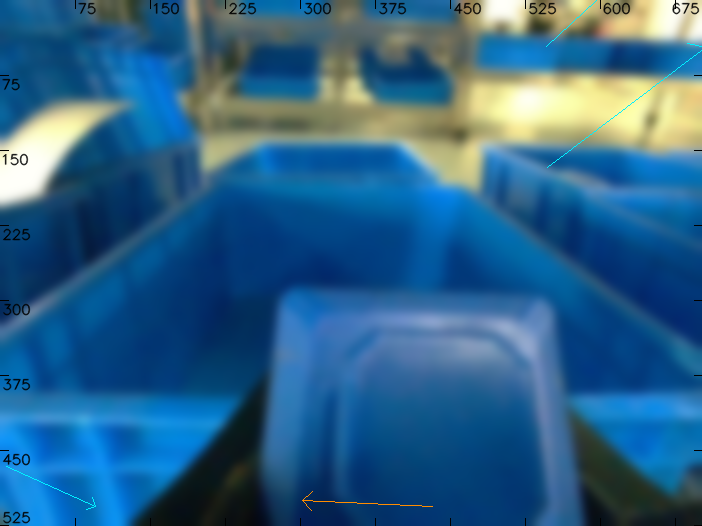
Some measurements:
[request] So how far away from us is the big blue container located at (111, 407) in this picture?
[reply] 15.3cm.
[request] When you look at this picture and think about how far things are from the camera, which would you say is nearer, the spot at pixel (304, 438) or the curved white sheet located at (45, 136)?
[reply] The spot at pixel (304, 438).
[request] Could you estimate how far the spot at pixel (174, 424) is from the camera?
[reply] 14.9cm.
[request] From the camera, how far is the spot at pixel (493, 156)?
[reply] 88.3cm.
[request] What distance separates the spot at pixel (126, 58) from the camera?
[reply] 70.0cm.
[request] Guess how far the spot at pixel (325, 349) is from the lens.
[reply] 6.4cm.
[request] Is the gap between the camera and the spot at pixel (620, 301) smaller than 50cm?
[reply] Yes.
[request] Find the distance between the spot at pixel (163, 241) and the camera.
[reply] 35.8cm.
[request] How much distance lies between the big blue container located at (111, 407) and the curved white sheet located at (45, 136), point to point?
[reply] 44.1cm.
